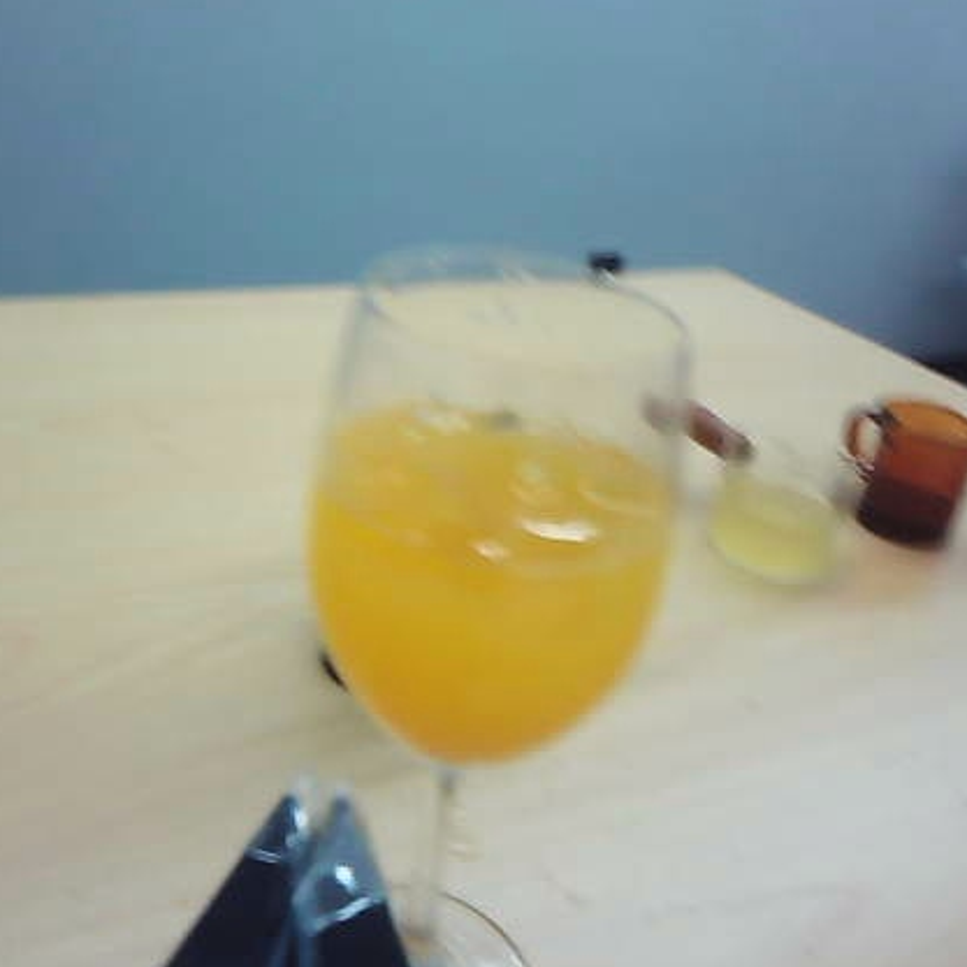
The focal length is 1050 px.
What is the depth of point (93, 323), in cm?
69.9
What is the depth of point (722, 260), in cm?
264.8
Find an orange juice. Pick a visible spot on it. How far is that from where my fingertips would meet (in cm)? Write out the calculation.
Where the fingertips would meet: at (308, 842), depth ≈ 9.5 cm
Orange juice: at (488, 550), depth ≈ 18.9 cm
Forward = object depth - fingertip depth = 18.9 - 9.5 = 9.4 cm
Right of the fingertips ≈ 2.3 cm
Down from the fingertips ≈ -1.4 cm
Total distance = √(forward² + right² + down²) = √(9.4² + 2.3² + (-1.4)²) = 9.8 cm
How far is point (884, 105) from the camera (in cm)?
262.8
